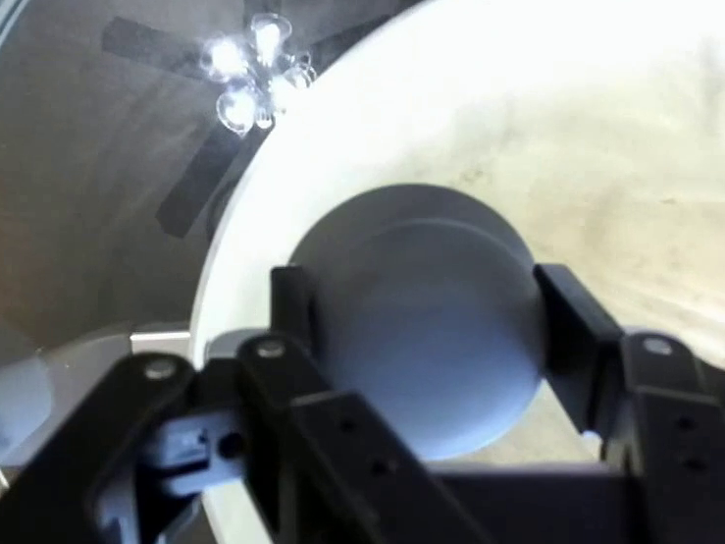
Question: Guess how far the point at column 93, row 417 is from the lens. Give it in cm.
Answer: 10.3

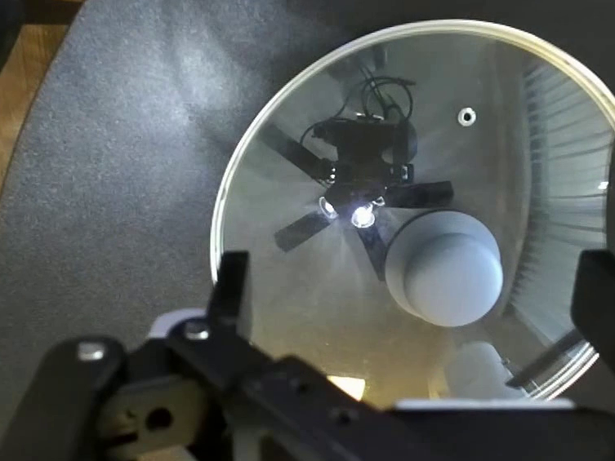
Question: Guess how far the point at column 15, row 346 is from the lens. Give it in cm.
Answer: 37.0

